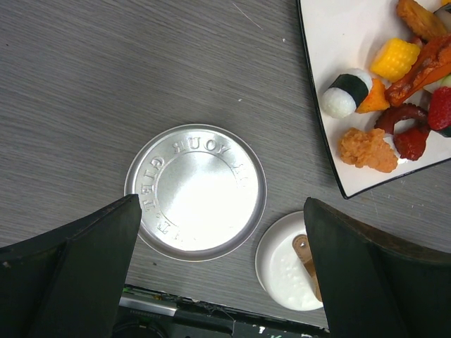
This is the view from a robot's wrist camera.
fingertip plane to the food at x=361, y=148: 9.2 cm
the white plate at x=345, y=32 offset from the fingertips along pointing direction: 19.2 cm
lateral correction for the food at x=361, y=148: right
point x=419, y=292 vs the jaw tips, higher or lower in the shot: lower
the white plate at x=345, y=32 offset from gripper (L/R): 11.8 cm to the right
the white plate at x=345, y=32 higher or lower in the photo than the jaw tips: higher
